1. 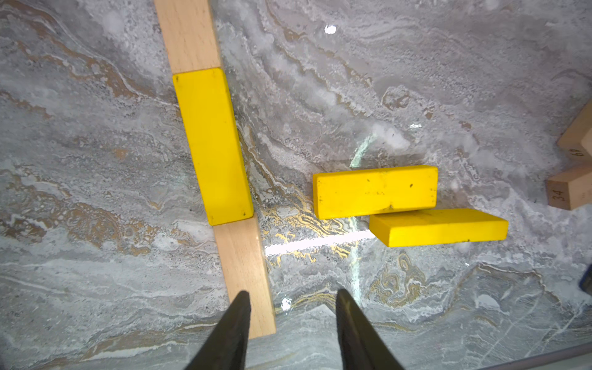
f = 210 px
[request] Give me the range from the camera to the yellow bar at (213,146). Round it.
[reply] about 13 cm
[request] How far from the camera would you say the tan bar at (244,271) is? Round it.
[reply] about 15 cm
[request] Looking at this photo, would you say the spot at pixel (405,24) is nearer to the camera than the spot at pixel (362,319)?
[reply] no
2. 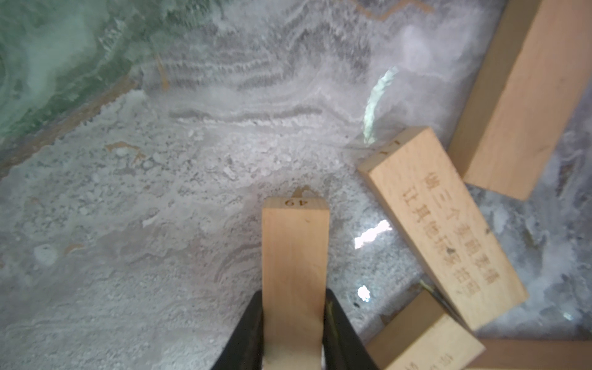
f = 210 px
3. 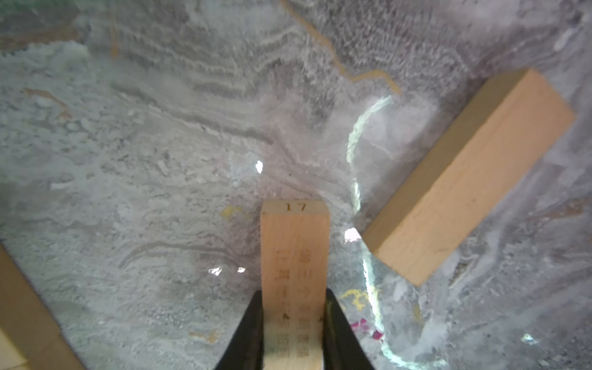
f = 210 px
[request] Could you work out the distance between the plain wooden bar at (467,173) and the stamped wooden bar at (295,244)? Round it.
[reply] about 6 cm
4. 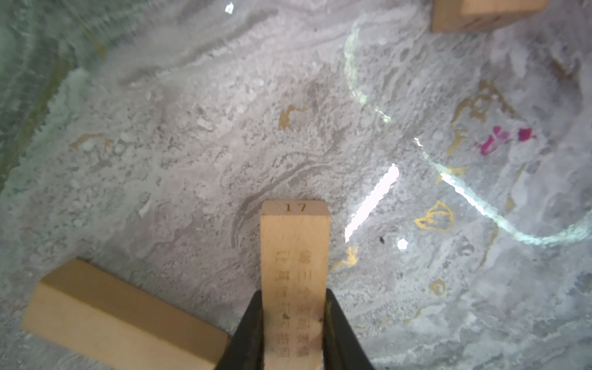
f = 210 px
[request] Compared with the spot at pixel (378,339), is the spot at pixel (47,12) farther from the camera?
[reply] no
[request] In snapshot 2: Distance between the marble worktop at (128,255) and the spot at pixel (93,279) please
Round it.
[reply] about 2 cm
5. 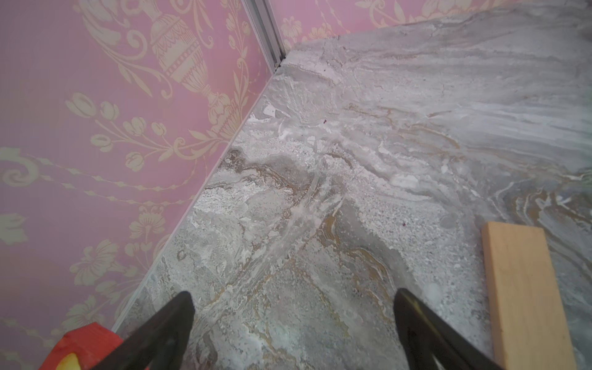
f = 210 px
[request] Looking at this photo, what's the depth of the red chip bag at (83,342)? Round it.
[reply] about 17 cm
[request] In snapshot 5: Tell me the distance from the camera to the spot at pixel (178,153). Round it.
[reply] about 32 cm
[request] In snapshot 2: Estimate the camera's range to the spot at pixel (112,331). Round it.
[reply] about 10 cm
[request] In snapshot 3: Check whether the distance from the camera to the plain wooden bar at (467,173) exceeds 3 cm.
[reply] yes
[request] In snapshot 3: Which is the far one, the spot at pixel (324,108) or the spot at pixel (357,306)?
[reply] the spot at pixel (357,306)
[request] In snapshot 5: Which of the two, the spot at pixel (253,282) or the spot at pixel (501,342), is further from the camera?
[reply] the spot at pixel (253,282)
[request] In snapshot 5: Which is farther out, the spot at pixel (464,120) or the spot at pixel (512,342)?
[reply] the spot at pixel (464,120)
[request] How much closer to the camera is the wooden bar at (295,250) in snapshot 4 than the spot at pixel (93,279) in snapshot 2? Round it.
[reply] 2 cm
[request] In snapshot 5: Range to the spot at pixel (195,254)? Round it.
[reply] about 24 cm
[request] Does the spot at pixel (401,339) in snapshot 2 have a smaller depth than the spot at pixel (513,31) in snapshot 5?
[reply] yes
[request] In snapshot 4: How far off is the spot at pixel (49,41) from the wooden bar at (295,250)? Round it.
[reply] about 11 cm
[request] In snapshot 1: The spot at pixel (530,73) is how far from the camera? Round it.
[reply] about 16 cm
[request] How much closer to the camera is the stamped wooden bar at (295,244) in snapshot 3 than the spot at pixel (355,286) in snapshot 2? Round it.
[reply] 2 cm
